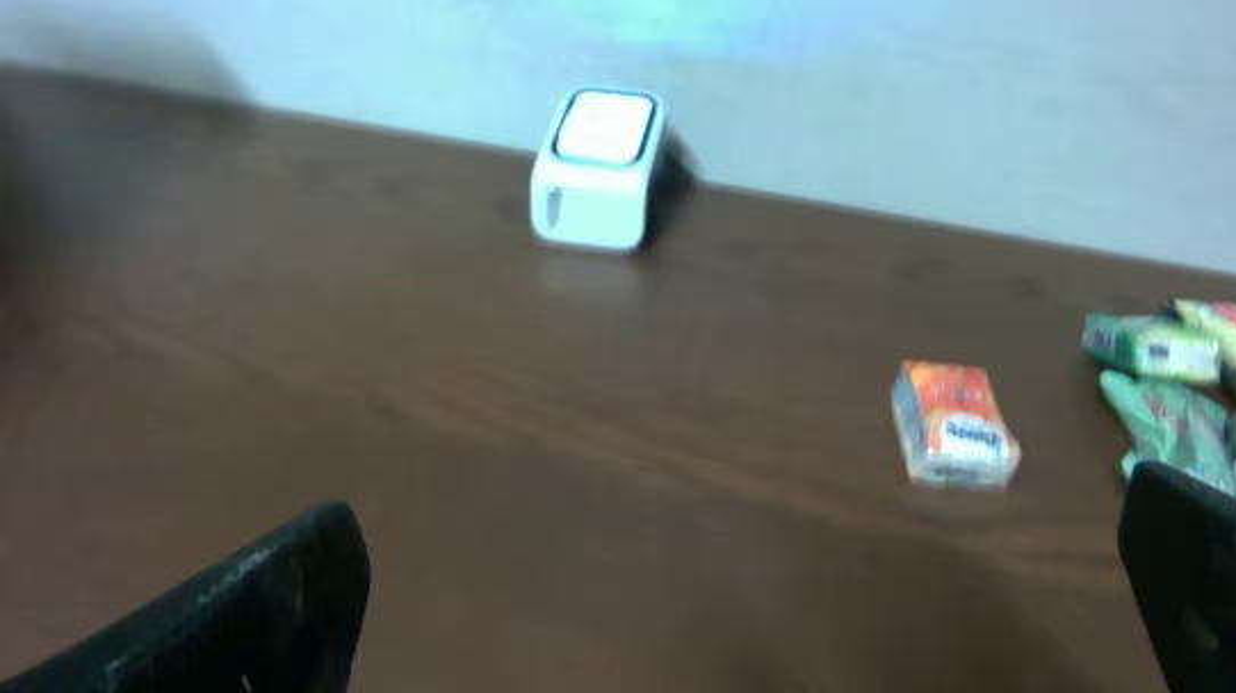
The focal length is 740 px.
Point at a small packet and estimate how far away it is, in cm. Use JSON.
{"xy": [961, 445], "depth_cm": 38.9}
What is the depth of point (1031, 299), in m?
0.562
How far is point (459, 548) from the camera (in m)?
0.346
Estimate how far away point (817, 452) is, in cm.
41.3
